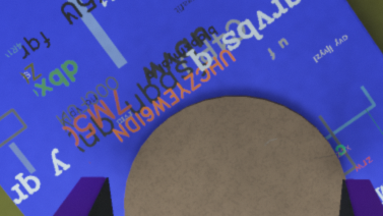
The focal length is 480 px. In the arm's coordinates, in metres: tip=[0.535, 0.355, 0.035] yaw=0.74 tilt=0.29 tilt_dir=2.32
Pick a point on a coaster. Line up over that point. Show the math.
Coaster: at (235, 204)
Where the gripper would land: (229, 180)
Offset right in the picture ≈ 0.003 m
Offset up in the picture ≈ -0.010 m
Picture right, in the arm's axes = (cos(yaw), sin(yaw)) = (cos(0.74), sin(0.74)) = (0.738, 0.674)
Picture up, in the arm's axes = (-sin(yaw), cos(yaw)) = (-0.674, 0.738)
Move = offset right × picture right + offset up × picture up = 0.003 × (0.738, 0.674) + (-0.010) × (-0.674, 0.738) = (0.009, -0.005) m
Target = tip + move = (0.535, 0.355) + (0.009, -0.005) = (0.544, 0.350) m
Length of the move = √(0.009² + (-0.005)²) = 0.010 m
Lined up before moving (within 0.02 m)? 0.010 < 0.02, so yes
